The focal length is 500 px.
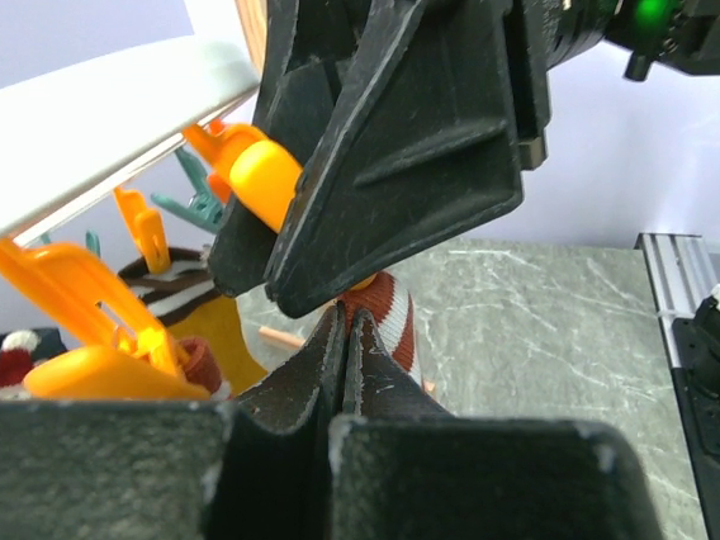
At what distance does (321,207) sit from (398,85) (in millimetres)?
39

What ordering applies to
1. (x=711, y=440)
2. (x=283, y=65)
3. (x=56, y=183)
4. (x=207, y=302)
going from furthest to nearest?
1. (x=711, y=440)
2. (x=207, y=302)
3. (x=283, y=65)
4. (x=56, y=183)

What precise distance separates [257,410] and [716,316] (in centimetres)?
58.3

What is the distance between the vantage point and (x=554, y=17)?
166mm

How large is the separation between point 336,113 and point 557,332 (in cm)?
65.2

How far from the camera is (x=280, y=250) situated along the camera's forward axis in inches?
4.53

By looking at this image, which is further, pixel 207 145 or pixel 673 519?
pixel 673 519

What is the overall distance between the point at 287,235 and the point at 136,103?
4.1 cm

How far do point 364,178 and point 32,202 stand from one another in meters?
0.069

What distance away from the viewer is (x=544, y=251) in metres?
0.816

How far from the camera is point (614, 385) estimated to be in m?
0.621

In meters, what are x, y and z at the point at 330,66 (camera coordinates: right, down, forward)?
(-0.009, -0.063, 0.151)

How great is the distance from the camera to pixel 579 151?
74.2 cm

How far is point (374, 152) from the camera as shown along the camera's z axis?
0.405 ft

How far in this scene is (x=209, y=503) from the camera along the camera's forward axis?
0.033 meters

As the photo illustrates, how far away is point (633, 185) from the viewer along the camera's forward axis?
0.760 metres

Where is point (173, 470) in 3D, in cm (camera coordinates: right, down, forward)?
(-1.2, 1.3, 3.1)

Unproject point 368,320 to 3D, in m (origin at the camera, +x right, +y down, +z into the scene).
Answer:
(0.002, 0.013, 0.133)

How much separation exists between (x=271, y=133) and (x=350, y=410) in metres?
0.090

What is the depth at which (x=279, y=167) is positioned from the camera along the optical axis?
117 millimetres

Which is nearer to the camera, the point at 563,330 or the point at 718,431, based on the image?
the point at 718,431

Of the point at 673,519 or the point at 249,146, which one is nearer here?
the point at 249,146

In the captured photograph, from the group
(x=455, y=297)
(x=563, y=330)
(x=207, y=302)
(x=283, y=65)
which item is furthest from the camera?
(x=455, y=297)
